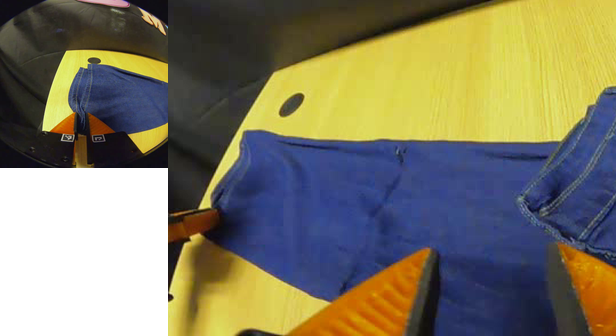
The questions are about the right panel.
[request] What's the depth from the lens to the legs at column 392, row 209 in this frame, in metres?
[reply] 0.370 metres.
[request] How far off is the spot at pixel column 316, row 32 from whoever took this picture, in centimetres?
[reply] 59.4 centimetres.
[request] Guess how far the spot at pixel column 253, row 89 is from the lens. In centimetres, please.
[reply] 74.8 centimetres.
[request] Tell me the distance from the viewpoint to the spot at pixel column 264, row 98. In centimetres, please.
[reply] 71.0 centimetres.
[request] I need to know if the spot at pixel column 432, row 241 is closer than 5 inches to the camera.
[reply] Nope.
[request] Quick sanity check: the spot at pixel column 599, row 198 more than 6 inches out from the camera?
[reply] Yep.
